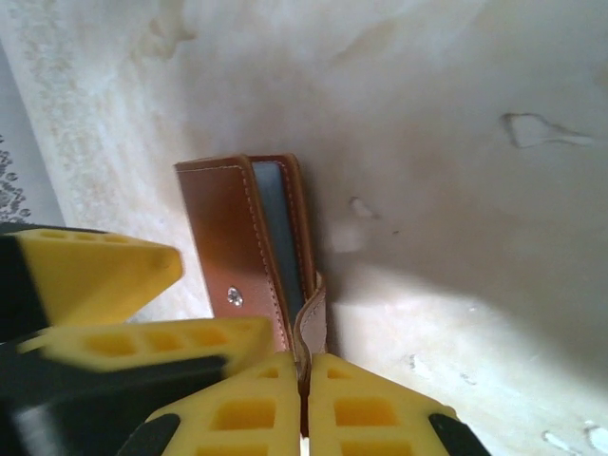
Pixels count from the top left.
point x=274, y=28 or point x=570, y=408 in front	Point x=570, y=408
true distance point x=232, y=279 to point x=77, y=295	65 mm
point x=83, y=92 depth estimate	302 mm
